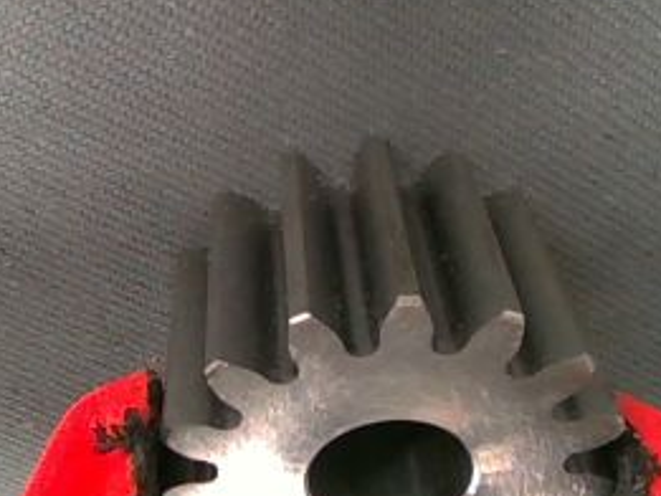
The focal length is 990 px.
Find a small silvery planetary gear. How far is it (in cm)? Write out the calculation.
Location: (388, 408)
Edges: (178, 466), (563, 297)
Size in the image = sqrt((563 - 178)^2 + (466 - 297)^2) = 420 px
Actual size ≈ 3.7 cm
Distance = focal length * actual size / size in the image = 990 * 3.7 / 420 = 8.7 cm
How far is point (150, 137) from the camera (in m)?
0.094
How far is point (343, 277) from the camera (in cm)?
8.5
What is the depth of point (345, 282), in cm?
8.4
